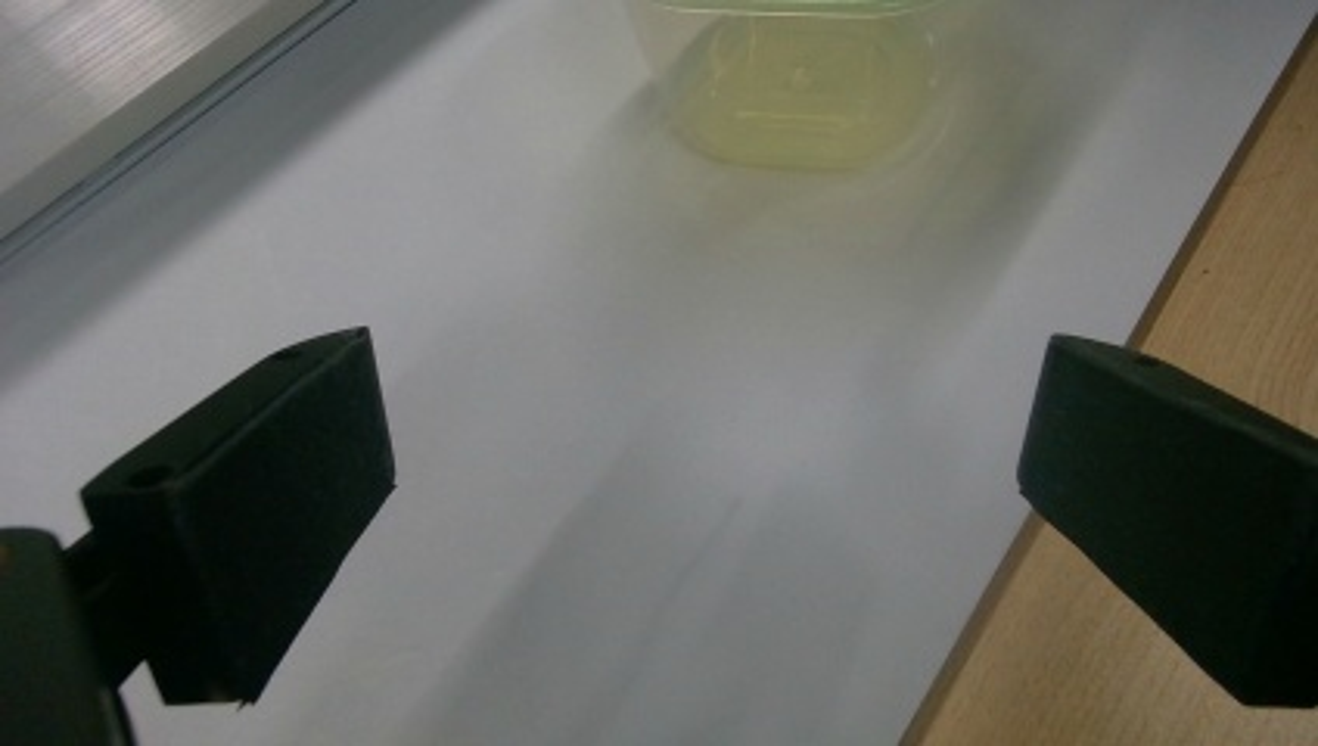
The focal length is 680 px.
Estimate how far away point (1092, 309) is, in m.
0.143
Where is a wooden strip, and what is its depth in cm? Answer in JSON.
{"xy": [1064, 676], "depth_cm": 12.3}
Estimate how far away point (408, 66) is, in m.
0.208
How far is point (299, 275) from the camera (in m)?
0.173
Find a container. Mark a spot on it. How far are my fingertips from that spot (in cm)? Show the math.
Where the fingertips would meet: at (719, 385), depth ≈ 11.2 cm
Container: at (794, 79), depth ≈ 18.6 cm
Forward = object depth - fingertip depth = 18.6 - 11.2 = 7.4 cm
Right of the fingertips ≈ 2.7 cm
Down from the fingertips ≈ -8.3 cm
Total distance = sqrt(forward^2 + right^2 + down^2) = sqrt(7.4^2 + 2.7^2 + (-8.3)^2) = 11.4 cm
